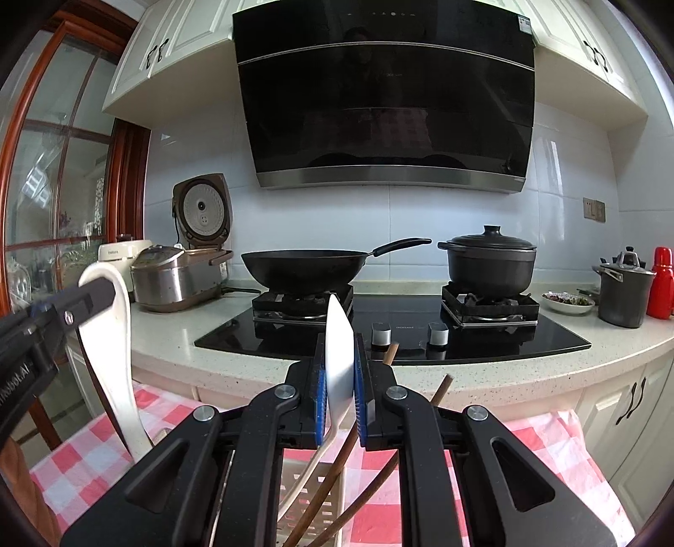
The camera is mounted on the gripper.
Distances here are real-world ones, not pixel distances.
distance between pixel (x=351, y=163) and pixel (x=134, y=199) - 1074 millimeters
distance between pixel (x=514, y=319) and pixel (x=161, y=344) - 763 millimeters
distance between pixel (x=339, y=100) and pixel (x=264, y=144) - 270 millimeters
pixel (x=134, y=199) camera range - 951 millimeters
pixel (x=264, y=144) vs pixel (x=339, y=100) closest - Pixel (x=339, y=100)
